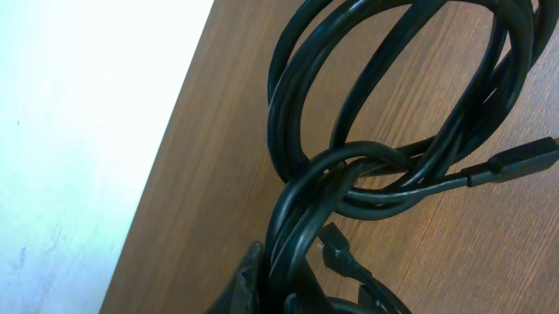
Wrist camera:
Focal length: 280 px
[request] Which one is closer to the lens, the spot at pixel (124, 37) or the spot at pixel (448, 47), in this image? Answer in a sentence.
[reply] Between the spot at pixel (124, 37) and the spot at pixel (448, 47), the lens is nearest to the spot at pixel (448, 47).
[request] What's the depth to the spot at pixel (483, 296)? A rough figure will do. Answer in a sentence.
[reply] The camera sees the spot at pixel (483, 296) at a depth of 308 millimeters.
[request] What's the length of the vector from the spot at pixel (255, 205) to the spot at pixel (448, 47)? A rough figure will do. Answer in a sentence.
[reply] Measured point to point, the spot at pixel (255, 205) and the spot at pixel (448, 47) are 345 millimeters apart.
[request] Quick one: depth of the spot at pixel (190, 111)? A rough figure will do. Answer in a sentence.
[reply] The z-distance from the camera to the spot at pixel (190, 111) is 543 millimeters.
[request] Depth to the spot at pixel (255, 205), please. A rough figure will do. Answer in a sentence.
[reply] Relative to the camera, the spot at pixel (255, 205) sits at a depth of 453 millimeters.
